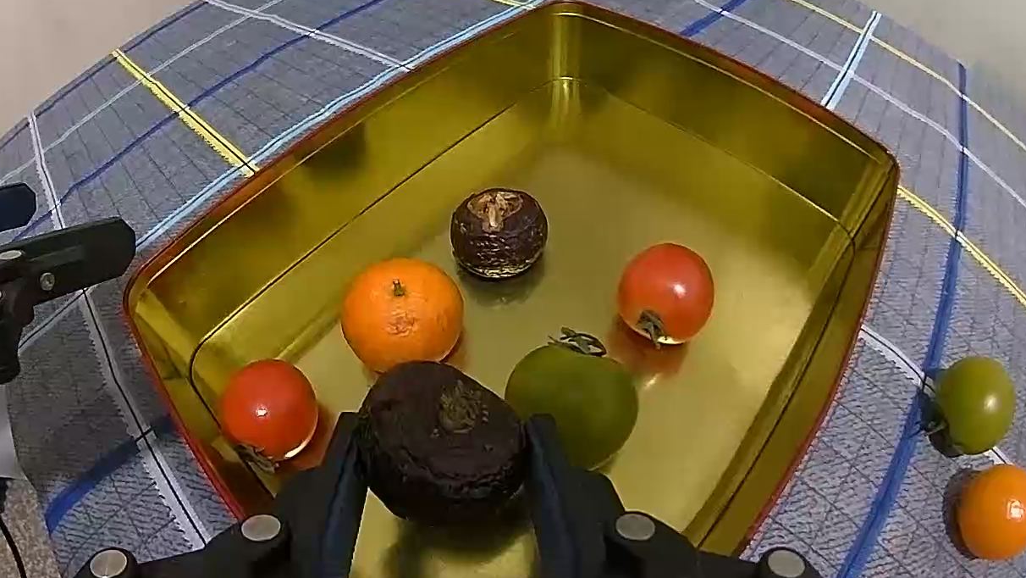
- distance from camera to the gold tin near (861, 195)? Report lengths in centimeters. Roughly is fine. Format: JSON
- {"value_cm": 16}
- Grasp planning: width of the dark wrinkled fruit near (442, 441)? Report lengths in centimeters. Roughly is fine. Format: JSON
- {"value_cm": 3}
- please estimate depth for the dark wrinkled fruit near (442, 441)
Report lengths in centimeters. Roughly is fine. Format: JSON
- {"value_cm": 10}
